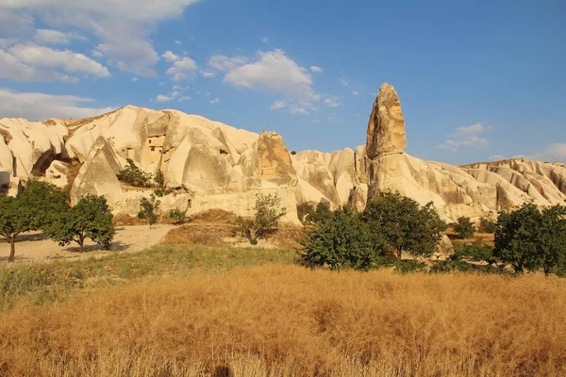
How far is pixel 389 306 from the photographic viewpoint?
5402 millimetres

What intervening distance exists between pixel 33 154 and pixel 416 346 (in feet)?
120

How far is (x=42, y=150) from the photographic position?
33.1 metres

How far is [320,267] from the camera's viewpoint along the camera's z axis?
1005 cm

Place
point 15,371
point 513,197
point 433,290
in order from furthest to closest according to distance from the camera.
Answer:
1. point 513,197
2. point 433,290
3. point 15,371

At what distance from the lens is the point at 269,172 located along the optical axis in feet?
88.7

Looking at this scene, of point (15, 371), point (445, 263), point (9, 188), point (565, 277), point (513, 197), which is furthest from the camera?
point (513, 197)

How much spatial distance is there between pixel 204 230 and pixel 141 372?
57.7ft

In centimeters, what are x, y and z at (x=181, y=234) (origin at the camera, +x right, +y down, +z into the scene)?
(-563, 254, 2014)

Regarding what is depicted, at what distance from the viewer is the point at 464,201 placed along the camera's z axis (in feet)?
116

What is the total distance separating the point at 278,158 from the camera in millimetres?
27484

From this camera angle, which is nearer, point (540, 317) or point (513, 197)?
point (540, 317)

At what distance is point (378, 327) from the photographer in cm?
486

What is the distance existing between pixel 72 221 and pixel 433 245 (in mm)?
14732

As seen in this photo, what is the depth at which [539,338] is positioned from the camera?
4.52 meters

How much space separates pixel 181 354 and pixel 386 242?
11.2 m

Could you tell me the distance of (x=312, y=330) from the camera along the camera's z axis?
4980mm

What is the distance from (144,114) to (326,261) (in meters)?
33.3

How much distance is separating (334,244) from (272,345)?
6.13 m

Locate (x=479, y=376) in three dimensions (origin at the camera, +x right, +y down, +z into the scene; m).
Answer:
(2.17, 2.08, 4.00)

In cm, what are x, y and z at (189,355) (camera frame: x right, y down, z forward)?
(-110, 196, 424)

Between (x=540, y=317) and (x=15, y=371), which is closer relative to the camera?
(x=15, y=371)

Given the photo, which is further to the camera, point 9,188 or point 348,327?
point 9,188
